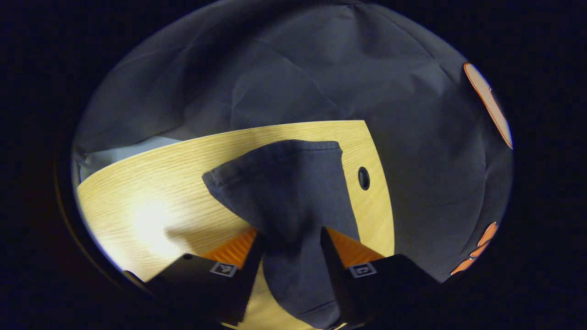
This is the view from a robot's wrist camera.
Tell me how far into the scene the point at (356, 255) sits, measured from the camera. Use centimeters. 7.1 centimeters.
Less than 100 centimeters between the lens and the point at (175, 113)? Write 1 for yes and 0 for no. 1
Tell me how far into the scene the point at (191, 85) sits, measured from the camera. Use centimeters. 31.1 centimeters.
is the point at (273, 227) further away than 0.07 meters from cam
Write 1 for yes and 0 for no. 1
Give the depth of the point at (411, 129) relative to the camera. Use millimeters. 246 millimeters.
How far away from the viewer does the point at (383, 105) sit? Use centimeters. 27.4 centimeters.
